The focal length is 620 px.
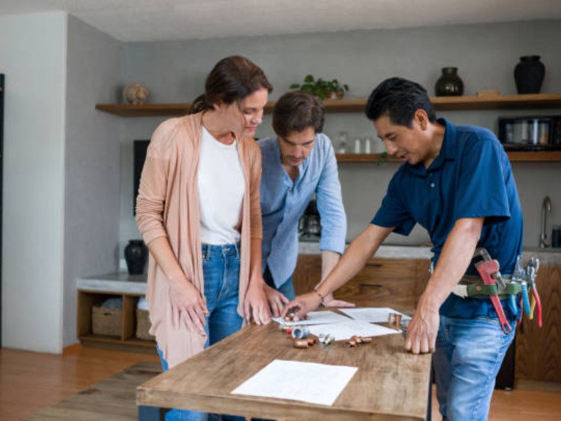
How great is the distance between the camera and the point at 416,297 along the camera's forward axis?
4.16m

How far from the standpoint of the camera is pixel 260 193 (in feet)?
7.67

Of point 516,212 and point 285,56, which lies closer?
point 516,212

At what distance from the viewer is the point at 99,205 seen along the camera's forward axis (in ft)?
16.5

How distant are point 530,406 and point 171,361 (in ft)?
8.69

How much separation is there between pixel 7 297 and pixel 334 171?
330cm

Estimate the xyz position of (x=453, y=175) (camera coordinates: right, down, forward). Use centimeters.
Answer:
(46, -9, 164)

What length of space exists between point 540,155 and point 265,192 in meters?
2.61

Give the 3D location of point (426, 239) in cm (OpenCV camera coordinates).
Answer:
(112, 22, 476)

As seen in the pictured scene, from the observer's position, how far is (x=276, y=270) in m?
2.40

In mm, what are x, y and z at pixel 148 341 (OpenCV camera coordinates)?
(-989, 983, 4644)

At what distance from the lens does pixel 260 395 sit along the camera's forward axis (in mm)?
1119

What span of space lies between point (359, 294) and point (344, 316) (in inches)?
94.0

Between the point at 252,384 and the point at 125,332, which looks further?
the point at 125,332

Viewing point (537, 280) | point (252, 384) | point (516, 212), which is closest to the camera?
point (252, 384)

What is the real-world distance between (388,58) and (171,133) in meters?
3.36

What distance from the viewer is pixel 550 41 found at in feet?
14.7

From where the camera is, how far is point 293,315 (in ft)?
5.98

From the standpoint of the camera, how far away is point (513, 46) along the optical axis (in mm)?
4553

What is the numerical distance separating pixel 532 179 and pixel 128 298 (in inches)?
123

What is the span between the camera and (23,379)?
388 cm

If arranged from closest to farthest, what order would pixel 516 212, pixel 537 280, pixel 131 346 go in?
1. pixel 516 212
2. pixel 537 280
3. pixel 131 346

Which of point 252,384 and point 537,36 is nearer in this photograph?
point 252,384
